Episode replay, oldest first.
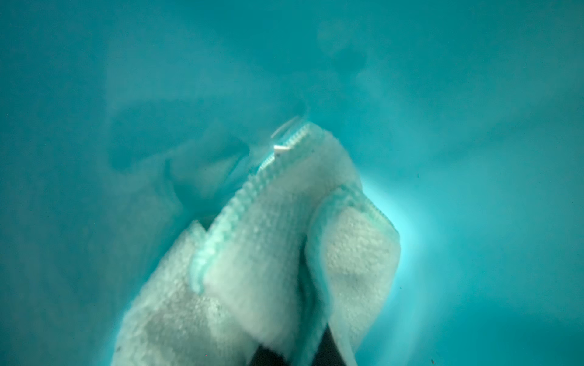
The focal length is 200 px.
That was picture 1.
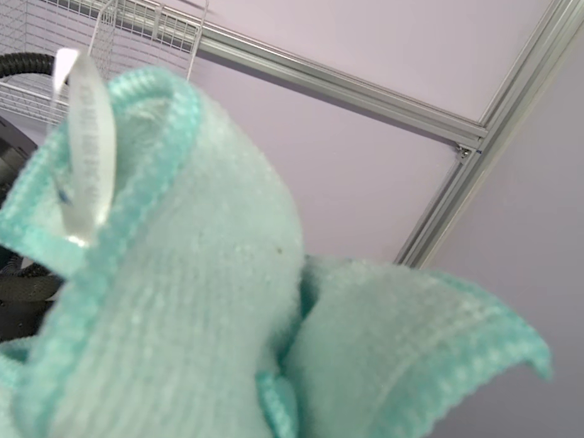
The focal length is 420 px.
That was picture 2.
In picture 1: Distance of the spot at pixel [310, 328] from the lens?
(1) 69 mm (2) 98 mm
1
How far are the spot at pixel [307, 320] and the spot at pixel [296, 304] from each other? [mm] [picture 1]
6 mm
